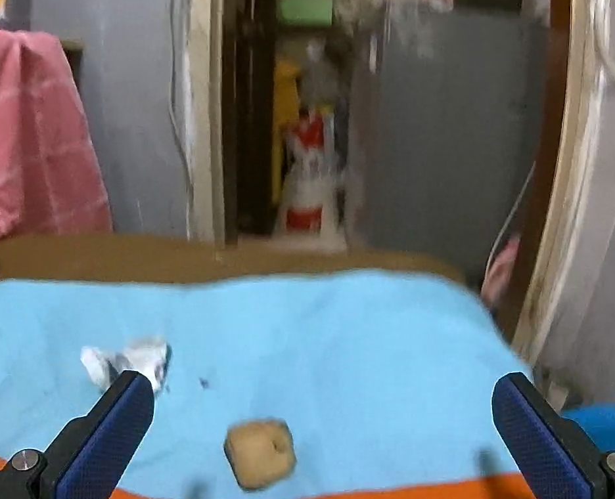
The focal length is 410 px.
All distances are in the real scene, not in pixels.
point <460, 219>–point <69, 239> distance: 1016mm.
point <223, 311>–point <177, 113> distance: 521mm.
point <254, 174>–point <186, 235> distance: 820mm.
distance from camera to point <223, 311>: 234mm.
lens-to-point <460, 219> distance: 1098mm.
